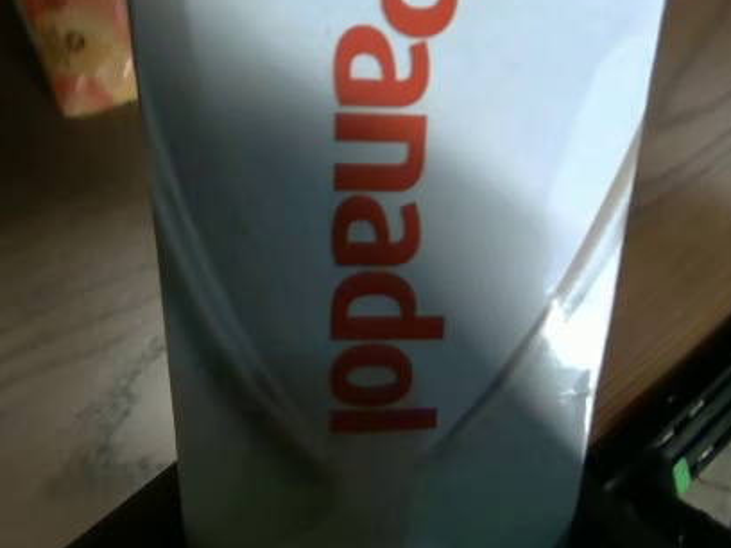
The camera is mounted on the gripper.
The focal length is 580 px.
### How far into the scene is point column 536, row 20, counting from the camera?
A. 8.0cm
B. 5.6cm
B.

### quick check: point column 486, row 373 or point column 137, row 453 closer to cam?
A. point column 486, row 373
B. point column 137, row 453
A.

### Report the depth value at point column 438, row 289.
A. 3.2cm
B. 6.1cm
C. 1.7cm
B.

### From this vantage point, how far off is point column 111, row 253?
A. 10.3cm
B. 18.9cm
B.

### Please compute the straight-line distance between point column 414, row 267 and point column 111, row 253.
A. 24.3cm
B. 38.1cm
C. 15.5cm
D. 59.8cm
C.

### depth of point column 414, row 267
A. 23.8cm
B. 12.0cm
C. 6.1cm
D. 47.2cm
C.

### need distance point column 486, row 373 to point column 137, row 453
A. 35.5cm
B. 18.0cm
B.

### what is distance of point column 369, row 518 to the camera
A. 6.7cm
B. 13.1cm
A.

